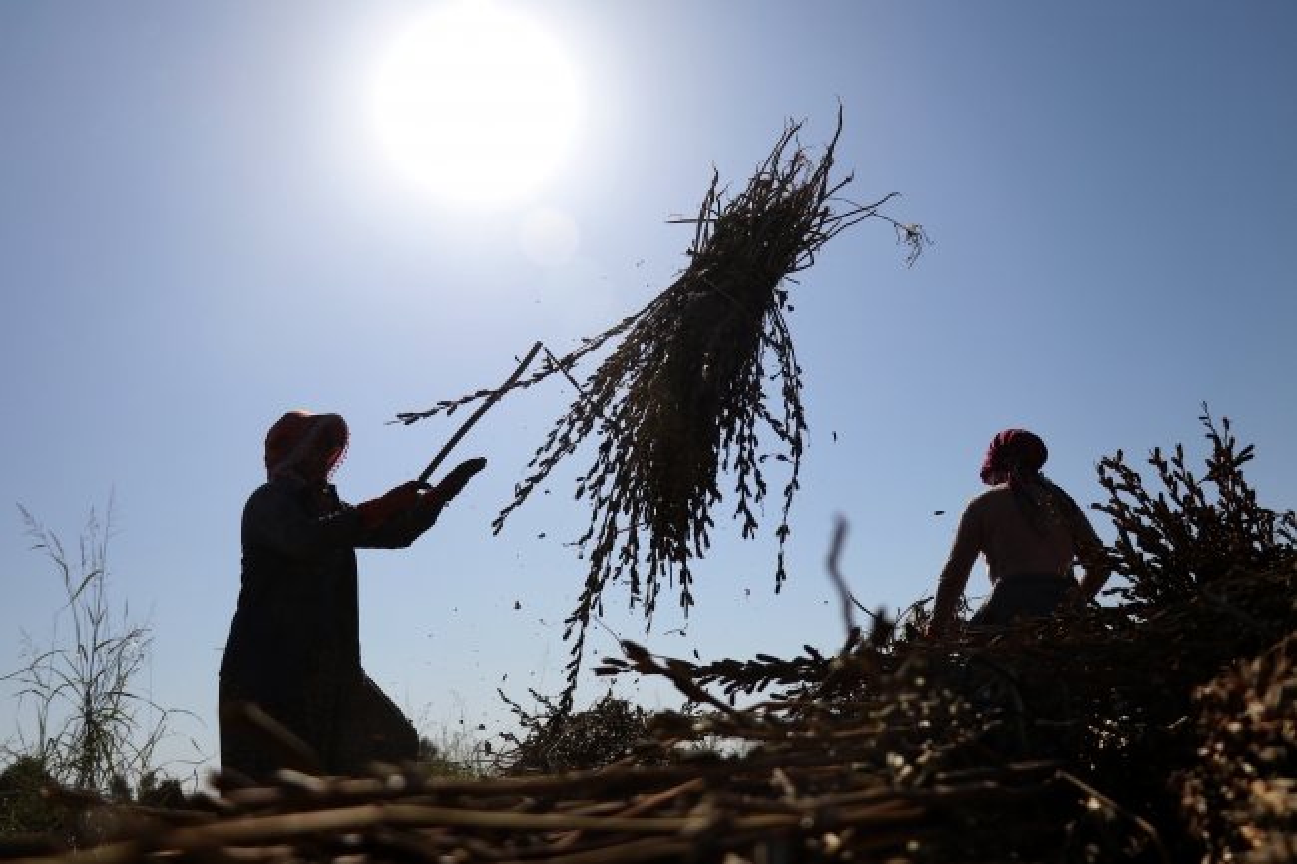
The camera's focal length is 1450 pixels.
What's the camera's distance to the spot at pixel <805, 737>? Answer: ~248 centimeters
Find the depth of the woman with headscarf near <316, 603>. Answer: ~497 centimeters
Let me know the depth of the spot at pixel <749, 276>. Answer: ~513 centimeters
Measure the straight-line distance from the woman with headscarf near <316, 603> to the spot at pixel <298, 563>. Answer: ~15 centimeters
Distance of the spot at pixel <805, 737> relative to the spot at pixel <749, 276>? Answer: ~285 centimeters
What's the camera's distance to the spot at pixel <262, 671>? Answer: ~480 centimeters
